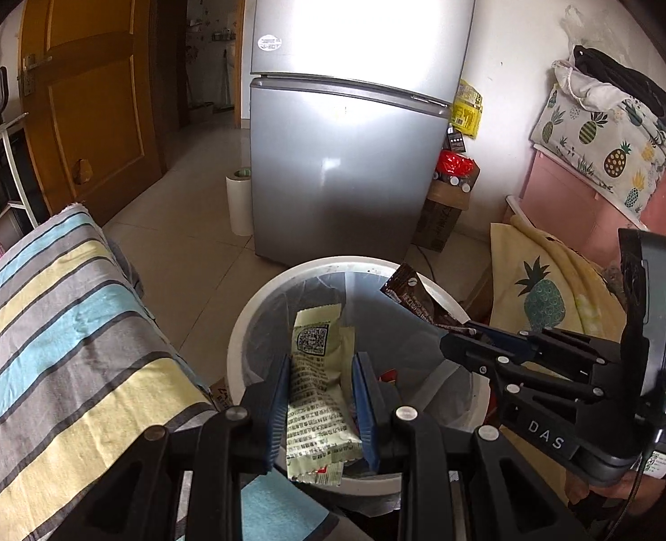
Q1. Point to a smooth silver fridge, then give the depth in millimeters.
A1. [346, 161], 635 mm

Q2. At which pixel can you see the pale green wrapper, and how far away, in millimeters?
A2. [319, 381], 111 mm

